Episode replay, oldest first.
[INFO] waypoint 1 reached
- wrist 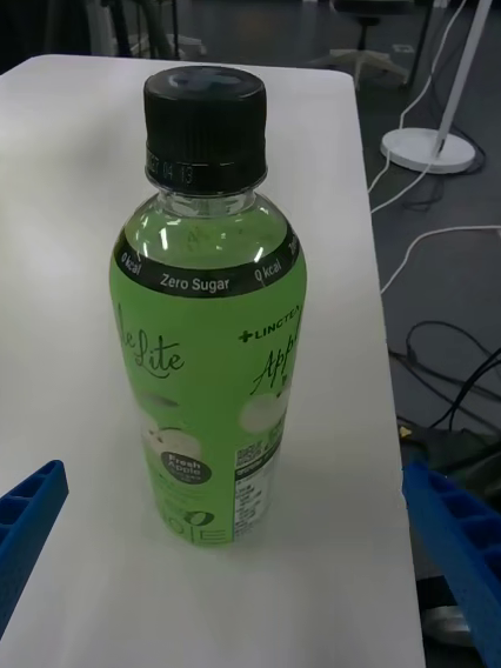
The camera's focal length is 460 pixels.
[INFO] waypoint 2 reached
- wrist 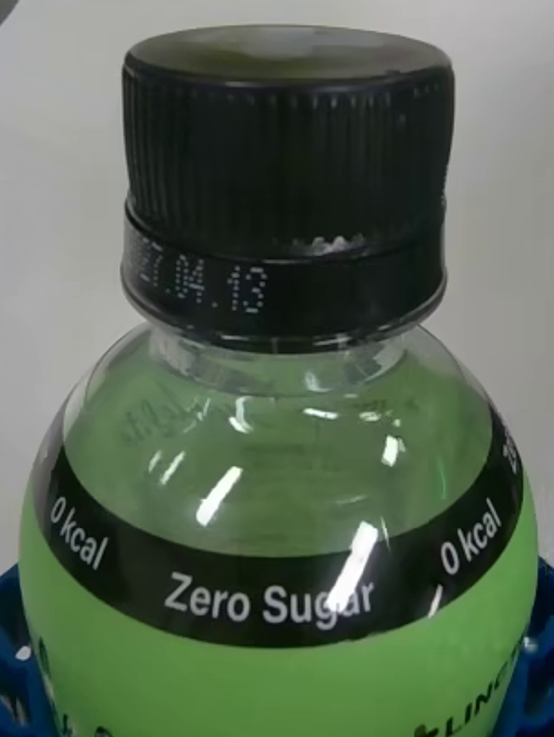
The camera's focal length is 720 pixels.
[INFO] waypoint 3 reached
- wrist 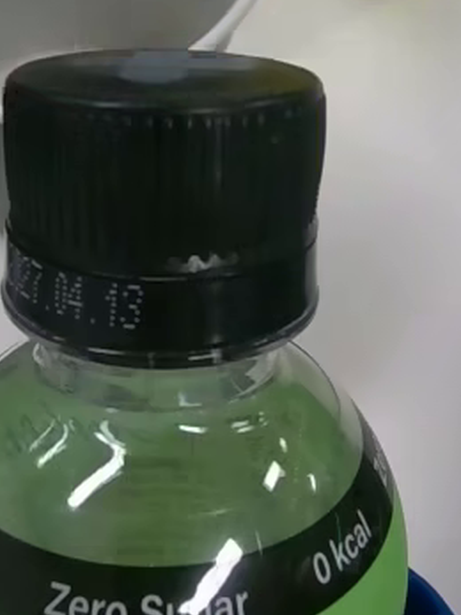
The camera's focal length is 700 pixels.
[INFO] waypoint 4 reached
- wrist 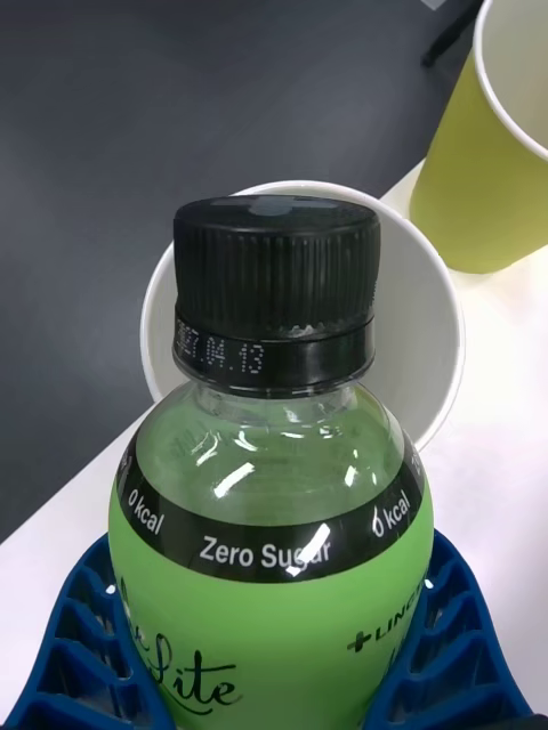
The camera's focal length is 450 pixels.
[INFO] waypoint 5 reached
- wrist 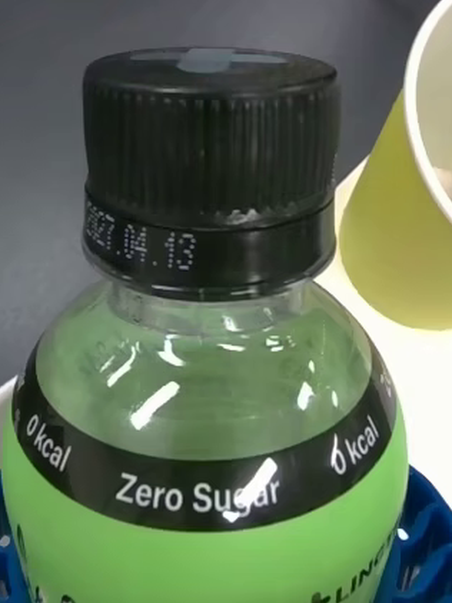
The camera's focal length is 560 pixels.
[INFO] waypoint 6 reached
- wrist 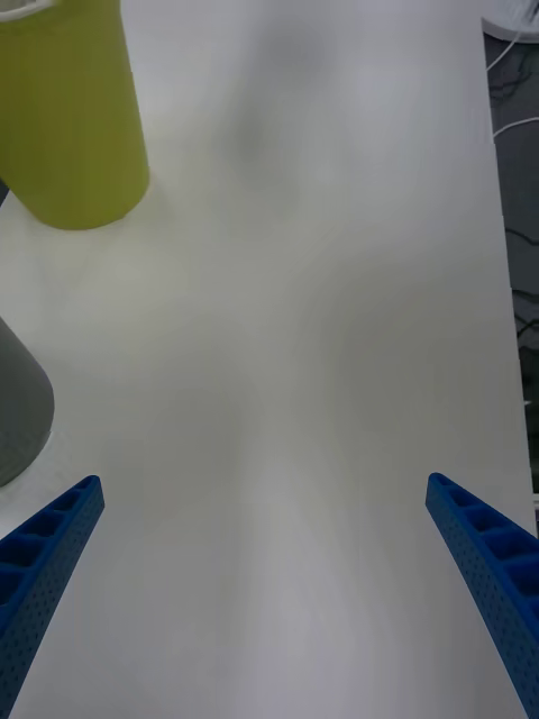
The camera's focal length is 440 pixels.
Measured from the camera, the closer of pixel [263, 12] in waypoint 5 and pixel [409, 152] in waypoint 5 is pixel [409, 152] in waypoint 5.
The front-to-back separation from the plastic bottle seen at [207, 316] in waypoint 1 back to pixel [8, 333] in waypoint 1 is 0.214 m.
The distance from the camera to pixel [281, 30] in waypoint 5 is 1.354 m.
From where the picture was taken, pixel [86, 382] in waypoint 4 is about 1.192 m away.
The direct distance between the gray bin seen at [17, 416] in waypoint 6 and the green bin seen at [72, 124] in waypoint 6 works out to 0.265 m.
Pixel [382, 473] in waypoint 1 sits 0.271 m from the camera.
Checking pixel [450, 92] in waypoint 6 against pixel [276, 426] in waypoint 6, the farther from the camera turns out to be pixel [450, 92] in waypoint 6.
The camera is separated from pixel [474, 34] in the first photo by 1.915 m.
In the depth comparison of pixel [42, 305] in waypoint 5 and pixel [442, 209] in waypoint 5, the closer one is pixel [442, 209] in waypoint 5.
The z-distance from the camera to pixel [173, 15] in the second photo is 0.393 m.
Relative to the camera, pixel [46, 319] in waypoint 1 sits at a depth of 0.351 m.
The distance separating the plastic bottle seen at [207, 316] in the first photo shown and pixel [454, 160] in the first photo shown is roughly 2.492 m.
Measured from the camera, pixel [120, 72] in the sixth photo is 0.408 m away.
